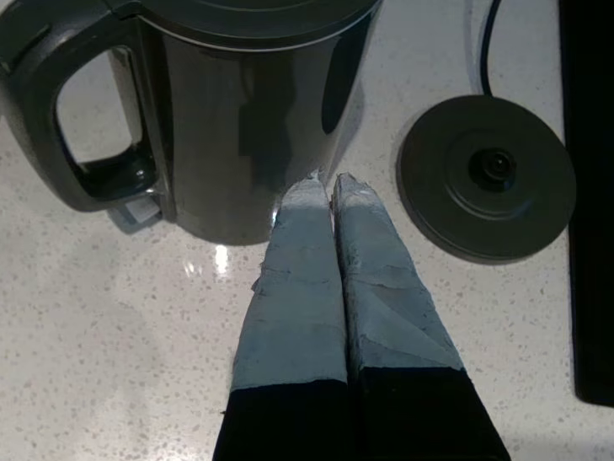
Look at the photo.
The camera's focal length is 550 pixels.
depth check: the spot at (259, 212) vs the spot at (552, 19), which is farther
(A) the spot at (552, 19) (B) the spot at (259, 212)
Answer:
(A)
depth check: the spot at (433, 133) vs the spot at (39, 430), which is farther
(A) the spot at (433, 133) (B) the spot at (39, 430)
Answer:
(A)
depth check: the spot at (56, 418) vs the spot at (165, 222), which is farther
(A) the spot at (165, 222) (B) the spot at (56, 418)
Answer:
(A)
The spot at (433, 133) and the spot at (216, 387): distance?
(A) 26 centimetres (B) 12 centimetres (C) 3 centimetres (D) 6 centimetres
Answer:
(A)
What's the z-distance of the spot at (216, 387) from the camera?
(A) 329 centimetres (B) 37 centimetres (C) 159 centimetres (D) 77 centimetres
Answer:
(B)
